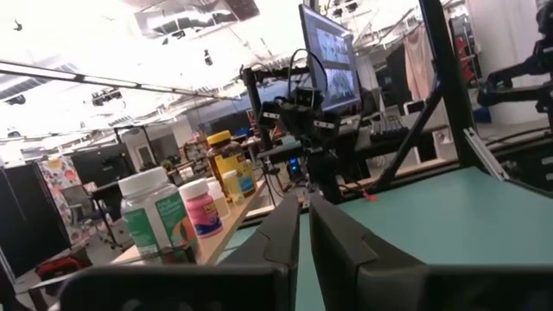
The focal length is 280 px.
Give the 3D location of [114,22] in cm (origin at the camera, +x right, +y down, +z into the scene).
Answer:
(-207.3, -170.3, 349.0)

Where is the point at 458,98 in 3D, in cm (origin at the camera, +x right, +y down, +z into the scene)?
(44.1, -14.7, 68.2)

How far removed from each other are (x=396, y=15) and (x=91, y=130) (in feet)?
15.855

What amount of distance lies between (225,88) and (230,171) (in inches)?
171.32

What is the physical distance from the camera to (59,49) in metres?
3.304

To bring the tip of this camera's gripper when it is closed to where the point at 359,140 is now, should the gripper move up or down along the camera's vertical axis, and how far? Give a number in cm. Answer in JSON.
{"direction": "up", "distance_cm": 9.2}

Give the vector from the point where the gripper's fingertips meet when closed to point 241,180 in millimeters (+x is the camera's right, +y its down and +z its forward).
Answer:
(-88, 27, 474)

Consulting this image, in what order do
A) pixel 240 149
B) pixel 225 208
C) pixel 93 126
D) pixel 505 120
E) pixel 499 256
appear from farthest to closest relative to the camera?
pixel 93 126 → pixel 505 120 → pixel 240 149 → pixel 225 208 → pixel 499 256

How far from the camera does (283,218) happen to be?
82 millimetres

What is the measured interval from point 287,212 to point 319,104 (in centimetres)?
55.6

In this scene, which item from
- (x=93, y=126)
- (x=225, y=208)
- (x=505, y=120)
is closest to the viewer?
(x=225, y=208)

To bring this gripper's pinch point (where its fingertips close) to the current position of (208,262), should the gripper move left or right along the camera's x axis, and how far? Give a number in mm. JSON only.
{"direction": "left", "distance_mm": 93}

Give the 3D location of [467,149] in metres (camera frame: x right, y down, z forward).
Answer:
(0.451, -0.019, 0.666)

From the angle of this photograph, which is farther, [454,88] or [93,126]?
[93,126]

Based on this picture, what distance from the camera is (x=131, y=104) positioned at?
4.345 meters

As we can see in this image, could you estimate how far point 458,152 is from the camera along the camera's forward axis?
0.677 meters

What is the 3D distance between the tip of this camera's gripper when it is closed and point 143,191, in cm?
25.9

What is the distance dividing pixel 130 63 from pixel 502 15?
5018mm

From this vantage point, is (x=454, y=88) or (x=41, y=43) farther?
(x=41, y=43)

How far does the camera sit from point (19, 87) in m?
3.737

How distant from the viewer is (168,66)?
14.595 ft

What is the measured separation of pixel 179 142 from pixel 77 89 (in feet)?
5.375

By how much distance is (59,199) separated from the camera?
349.3 centimetres

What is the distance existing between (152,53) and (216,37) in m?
1.011

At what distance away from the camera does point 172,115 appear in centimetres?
453.8

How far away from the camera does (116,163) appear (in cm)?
382.6

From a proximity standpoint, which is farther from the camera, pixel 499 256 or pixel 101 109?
pixel 101 109
